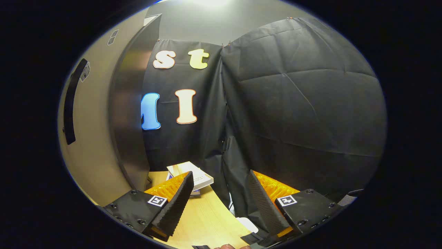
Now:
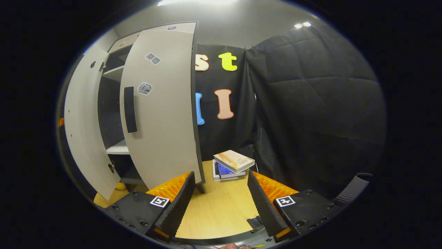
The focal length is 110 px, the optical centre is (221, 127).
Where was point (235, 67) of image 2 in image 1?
[205, 64]
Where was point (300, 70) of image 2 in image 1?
[279, 62]
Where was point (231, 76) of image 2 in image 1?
[198, 75]
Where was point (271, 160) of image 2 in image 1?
[242, 174]
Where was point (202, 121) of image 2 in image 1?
[158, 126]
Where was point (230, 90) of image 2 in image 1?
[195, 91]
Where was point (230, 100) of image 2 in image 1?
[194, 102]
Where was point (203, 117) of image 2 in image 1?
[160, 121]
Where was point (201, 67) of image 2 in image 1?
[164, 65]
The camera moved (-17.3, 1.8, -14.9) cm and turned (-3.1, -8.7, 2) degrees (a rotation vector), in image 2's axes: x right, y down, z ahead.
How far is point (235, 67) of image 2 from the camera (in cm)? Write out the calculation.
Match in image 1: (205, 64)
Lens distortion: too large to triangulate
Estimated depth: about 93.5 cm
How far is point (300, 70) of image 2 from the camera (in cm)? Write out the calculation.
Match in image 1: (279, 62)
Lens distortion: too large to triangulate
Estimated depth: about 47.4 cm
